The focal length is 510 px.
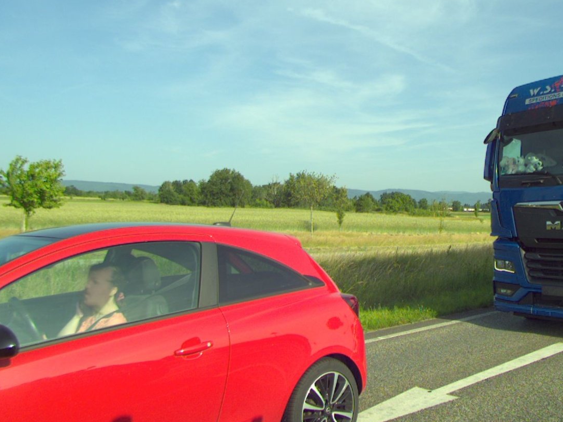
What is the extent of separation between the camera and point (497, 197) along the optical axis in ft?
25.0

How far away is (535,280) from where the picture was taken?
23.3 ft

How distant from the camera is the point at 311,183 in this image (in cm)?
3238

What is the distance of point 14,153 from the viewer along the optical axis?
998 inches

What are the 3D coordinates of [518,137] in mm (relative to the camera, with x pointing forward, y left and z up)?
(7505, -3527, 1051)

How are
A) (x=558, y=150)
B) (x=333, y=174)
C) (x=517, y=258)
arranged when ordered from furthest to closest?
1. (x=333, y=174)
2. (x=558, y=150)
3. (x=517, y=258)

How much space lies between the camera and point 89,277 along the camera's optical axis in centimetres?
281

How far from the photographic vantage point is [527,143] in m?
8.40

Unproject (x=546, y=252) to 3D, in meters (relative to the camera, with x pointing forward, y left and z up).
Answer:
(7.06, -3.73, -0.56)

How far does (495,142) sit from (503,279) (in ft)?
6.99

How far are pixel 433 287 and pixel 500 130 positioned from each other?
4.92 metres

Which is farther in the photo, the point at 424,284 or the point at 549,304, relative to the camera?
the point at 424,284

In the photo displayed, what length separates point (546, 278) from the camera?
7.00 meters

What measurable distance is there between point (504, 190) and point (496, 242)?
0.76 m

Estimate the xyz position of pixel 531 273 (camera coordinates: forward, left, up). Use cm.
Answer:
(716, -358, -86)

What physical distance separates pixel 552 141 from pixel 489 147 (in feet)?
6.22

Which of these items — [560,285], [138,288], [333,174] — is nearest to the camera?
[138,288]

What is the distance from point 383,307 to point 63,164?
68.8ft

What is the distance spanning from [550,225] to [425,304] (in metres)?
2.79

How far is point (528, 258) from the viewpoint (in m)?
7.23

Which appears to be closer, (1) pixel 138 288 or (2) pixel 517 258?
(1) pixel 138 288

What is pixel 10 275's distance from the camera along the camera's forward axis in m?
2.23

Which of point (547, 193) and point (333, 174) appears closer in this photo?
point (547, 193)
